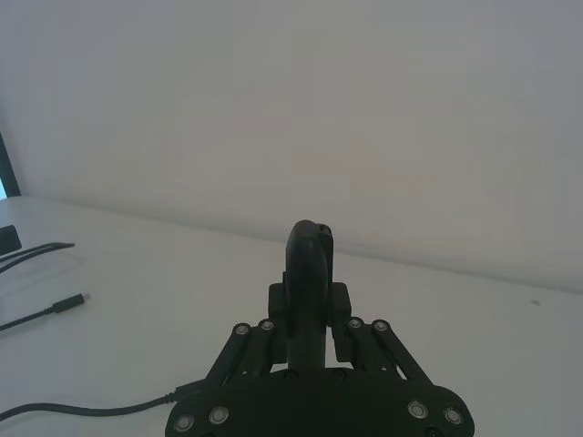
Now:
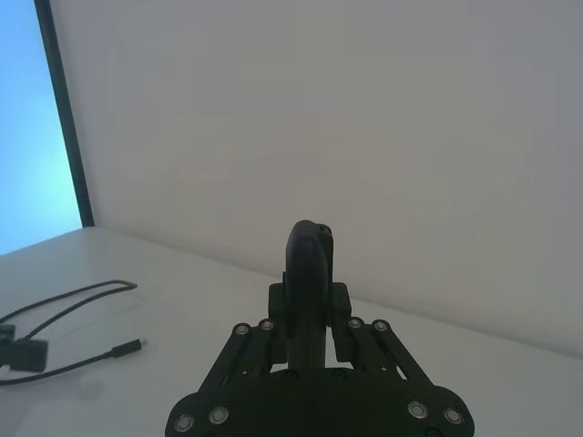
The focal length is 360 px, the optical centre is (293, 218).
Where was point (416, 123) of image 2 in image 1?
[340, 73]
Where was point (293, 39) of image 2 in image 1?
out of view
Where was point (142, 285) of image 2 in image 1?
[79, 243]
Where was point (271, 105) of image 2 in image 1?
[201, 57]
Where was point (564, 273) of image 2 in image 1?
[468, 206]
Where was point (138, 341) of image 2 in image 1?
[80, 296]
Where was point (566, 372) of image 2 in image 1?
[467, 288]
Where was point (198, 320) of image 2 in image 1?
[140, 273]
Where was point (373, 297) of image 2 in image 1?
hidden
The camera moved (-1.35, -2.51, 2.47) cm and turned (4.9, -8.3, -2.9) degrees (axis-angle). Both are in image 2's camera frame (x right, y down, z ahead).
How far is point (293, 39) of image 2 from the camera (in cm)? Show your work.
In image 1: out of view, so can't triangulate
Depth by eye ~ 45.5 cm
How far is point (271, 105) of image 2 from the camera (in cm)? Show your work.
In image 1: (201, 57)
Lens distortion: small
Corrected for the turn = (201, 57) rotated by (-4.9, 8.3, 2.9) degrees = (264, 93)
Parallax in y = 93 - 105 = -12 px
Pixels from centre = 93 - 218 = -125 px
Depth = (focal length * move down - pixels from centre * move ahead) / parallax = (360 * (-2.51) - (-125) * 2.47) / (-12) = (-903.6 - (-308.75)) / (-12) = -594.85 / (-12) = 49.6 cm
